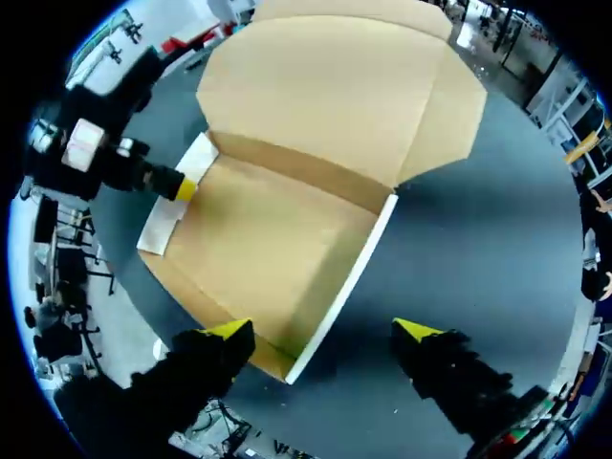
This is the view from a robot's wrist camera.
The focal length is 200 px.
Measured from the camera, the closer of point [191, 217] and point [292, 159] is point [292, 159].
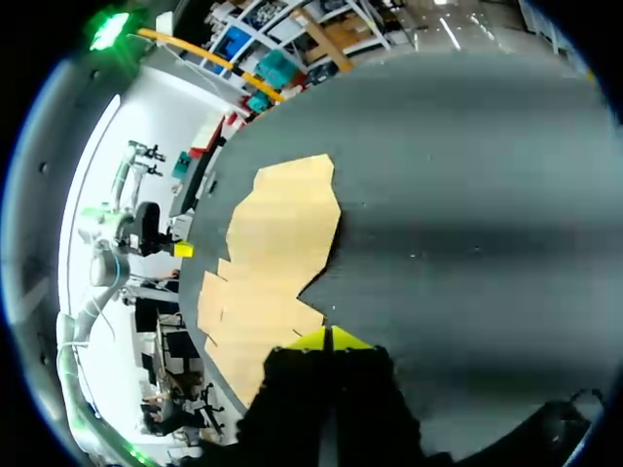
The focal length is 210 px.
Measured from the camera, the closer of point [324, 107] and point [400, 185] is point [400, 185].
